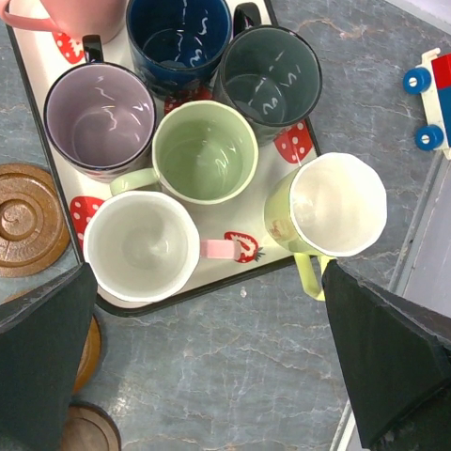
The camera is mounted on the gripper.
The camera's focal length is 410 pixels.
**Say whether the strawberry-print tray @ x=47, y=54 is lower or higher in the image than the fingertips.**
higher

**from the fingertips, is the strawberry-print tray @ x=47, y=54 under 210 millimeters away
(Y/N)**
N

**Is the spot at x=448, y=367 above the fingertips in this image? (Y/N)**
N

